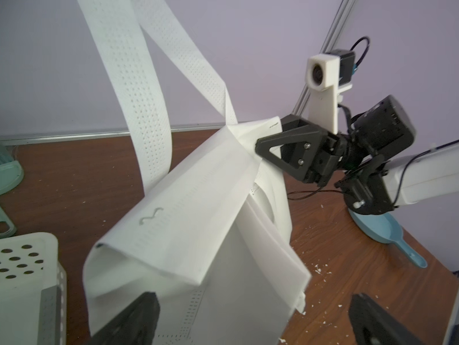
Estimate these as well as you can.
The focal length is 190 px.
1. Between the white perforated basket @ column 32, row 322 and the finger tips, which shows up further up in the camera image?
the finger tips
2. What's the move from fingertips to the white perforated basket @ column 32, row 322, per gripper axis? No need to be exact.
left by 26 centimeters, down by 15 centimeters, forward by 7 centimeters
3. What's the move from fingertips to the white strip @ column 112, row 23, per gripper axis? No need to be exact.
left by 7 centimeters, up by 11 centimeters, forward by 6 centimeters
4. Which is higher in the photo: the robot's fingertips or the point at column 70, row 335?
the robot's fingertips
